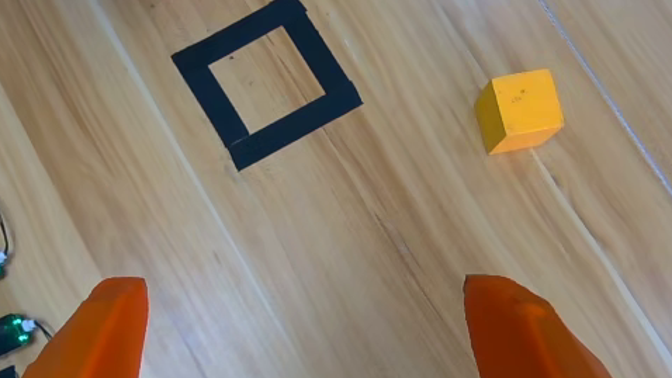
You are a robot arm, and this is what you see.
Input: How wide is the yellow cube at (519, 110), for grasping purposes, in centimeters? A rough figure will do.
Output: 5cm
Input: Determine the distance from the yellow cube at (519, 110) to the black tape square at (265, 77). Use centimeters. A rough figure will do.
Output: 18cm
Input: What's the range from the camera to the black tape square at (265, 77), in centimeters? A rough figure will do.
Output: 40cm
